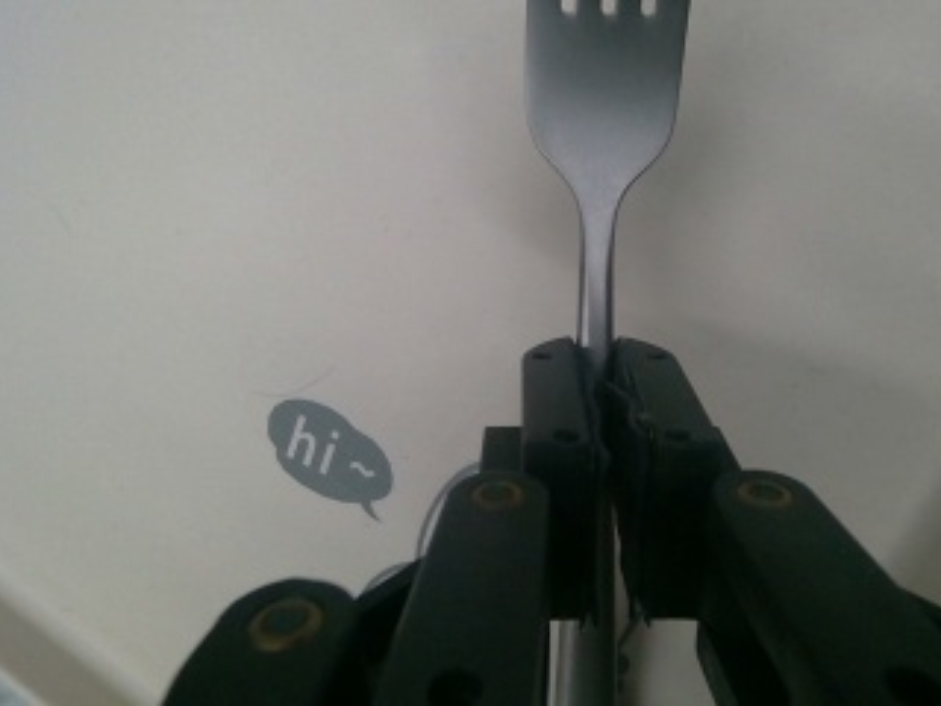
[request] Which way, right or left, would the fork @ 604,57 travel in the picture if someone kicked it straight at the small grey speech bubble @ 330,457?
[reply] Left
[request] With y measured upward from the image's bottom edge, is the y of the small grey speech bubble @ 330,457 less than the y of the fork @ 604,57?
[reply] Yes
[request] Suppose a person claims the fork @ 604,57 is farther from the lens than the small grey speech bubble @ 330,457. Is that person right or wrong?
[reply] Wrong
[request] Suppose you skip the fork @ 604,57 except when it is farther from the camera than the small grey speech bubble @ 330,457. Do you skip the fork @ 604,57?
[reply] Yes
